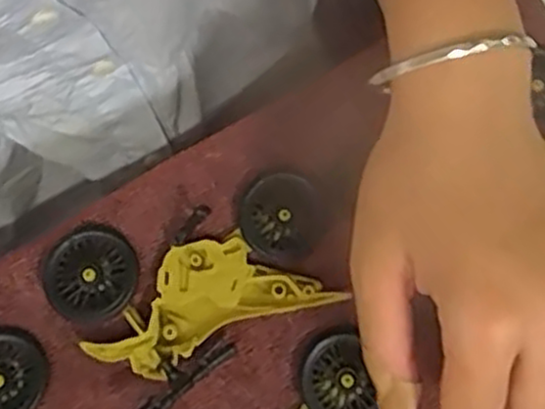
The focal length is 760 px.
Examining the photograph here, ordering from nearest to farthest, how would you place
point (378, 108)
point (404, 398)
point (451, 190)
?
1. point (451, 190)
2. point (404, 398)
3. point (378, 108)

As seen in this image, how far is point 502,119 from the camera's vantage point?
240 millimetres

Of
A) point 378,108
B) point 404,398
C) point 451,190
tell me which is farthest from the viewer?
point 378,108

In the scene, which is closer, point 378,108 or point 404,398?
point 404,398

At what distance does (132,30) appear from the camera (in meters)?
0.329

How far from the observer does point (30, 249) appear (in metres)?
0.325

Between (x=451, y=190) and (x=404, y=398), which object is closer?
(x=451, y=190)

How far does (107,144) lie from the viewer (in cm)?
40.6

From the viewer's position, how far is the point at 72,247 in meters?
0.322

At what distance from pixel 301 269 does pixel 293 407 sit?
0.182 ft

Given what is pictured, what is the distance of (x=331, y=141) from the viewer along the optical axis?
315 millimetres

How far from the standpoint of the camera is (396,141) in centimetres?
24.6

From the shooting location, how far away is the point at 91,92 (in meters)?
0.366

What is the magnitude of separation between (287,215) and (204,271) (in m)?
0.041

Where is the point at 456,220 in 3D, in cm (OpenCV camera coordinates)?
(5.5, 0.4, 22.9)

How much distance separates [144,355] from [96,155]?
0.448 ft

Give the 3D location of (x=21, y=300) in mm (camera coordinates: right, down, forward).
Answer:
(-106, 39, 326)

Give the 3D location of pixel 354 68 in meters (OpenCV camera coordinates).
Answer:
(0.034, -0.057, 0.306)

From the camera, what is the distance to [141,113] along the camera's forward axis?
389 millimetres

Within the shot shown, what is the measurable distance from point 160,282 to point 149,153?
0.118 m

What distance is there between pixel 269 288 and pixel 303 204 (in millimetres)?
37

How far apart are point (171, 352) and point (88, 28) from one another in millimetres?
139
